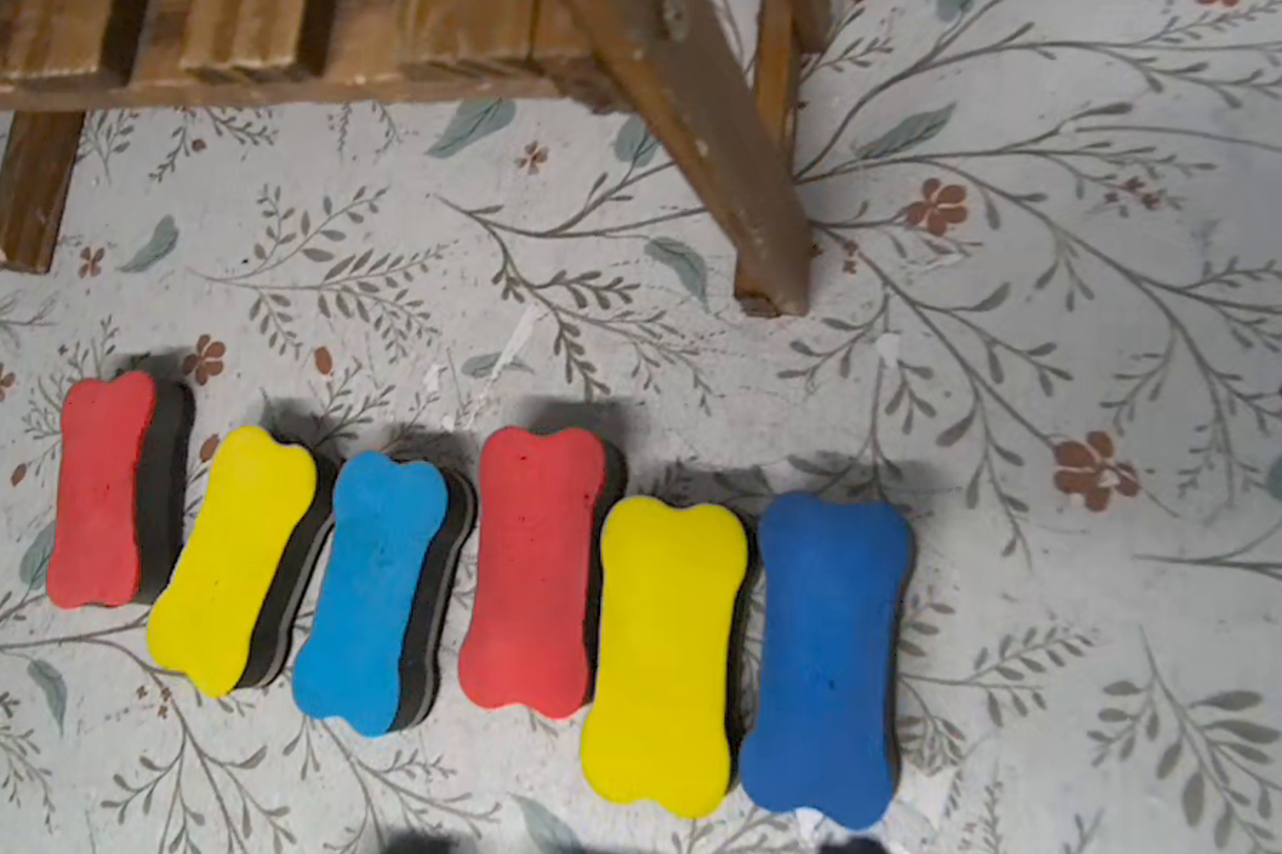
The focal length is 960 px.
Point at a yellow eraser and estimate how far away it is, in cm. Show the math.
Position in the image: (671, 556)
Edge pixels: (599, 650), (730, 663)
Size in pixels = √((730 − 599)² + (663 − 650)²) = 132 px
True size ≈ 3.4 cm
Distance from the camera = focal length × true size / size in pixels = 960 × 3.4 / 132 = 24.7 cm
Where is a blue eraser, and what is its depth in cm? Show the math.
Position in the image: (813, 753)
Edge pixels: (762, 656), (892, 667)
Size in pixels = √((892 − 762)² + (667 − 656)²) = 130 px
True size ≈ 3.0 cm
Distance from the camera = focal length × true size / size in pixels = 960 × 3.0 / 130 = 22.2 cm
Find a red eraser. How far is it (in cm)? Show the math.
Position in the image: (546, 479)
Edge pixels: (478, 561), (595, 577)
Size in pixels = √((595 − 478)² + (577 − 561)²) = 118 px
True size ≈ 3.3 cm
Distance from the camera = focal length × true size / size in pixels = 960 × 3.3 / 118 = 26.8 cm
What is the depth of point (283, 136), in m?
0.344
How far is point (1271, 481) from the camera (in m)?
0.228
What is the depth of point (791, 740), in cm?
22.9
